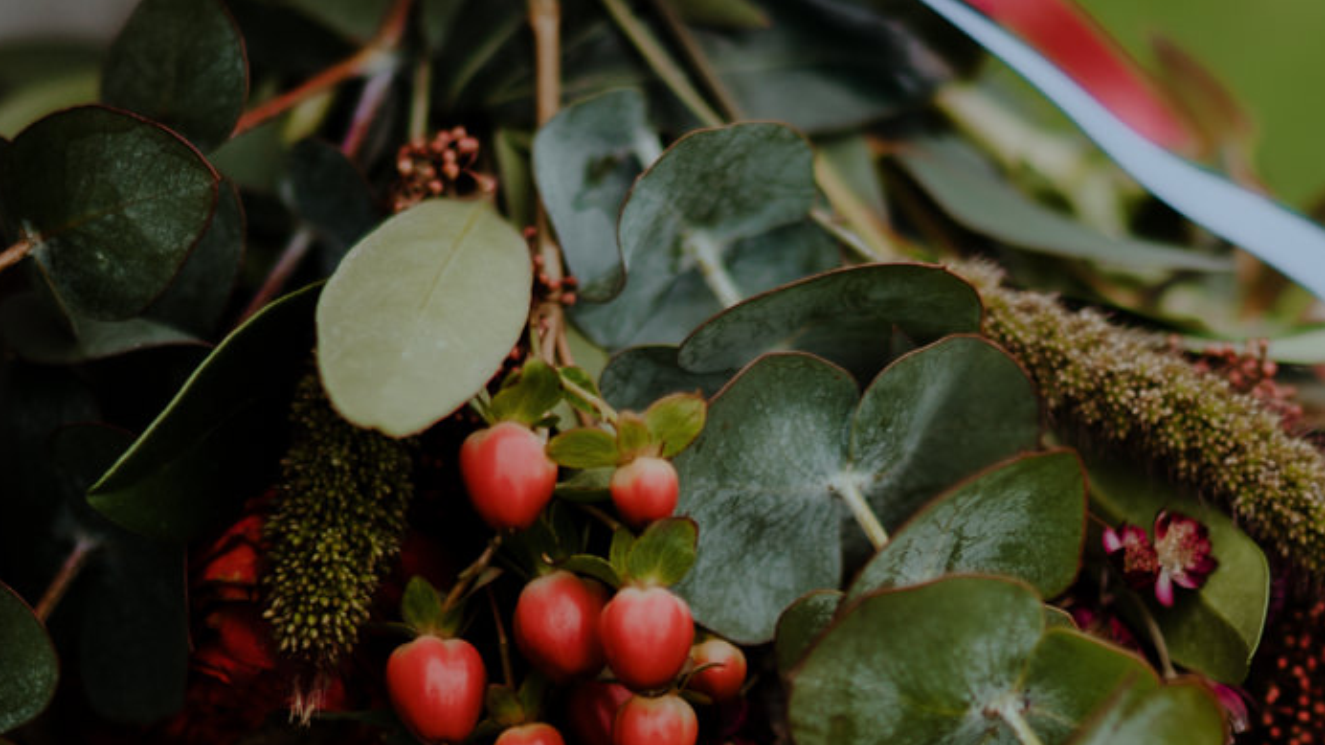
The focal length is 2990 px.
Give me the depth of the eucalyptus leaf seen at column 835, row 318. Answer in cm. Around 43.5 cm.
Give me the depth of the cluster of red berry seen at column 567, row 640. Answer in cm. Around 41.4 cm.
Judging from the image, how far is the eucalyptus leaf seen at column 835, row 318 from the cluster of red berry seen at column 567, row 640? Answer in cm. Close to 6.4 cm.
